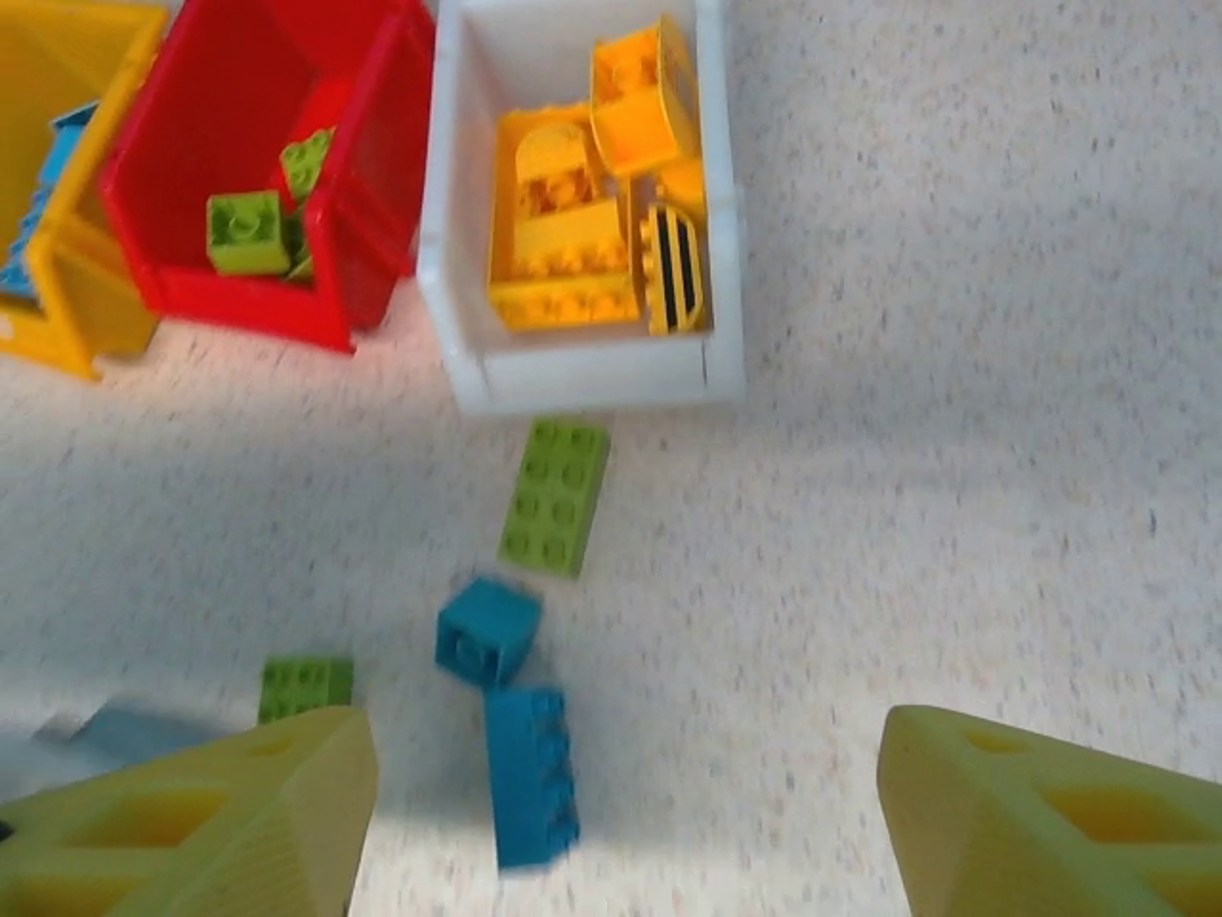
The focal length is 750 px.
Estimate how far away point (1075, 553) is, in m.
0.284
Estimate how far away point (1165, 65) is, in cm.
33.1
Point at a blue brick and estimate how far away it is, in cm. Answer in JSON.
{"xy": [524, 721], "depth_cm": 27.7}
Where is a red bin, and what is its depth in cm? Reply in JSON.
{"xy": [252, 75], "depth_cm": 38.6}
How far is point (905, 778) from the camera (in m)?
0.086
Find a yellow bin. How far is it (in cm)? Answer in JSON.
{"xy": [69, 52], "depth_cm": 39.8}
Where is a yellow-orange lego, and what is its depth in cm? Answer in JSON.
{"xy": [642, 75], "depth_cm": 29.8}
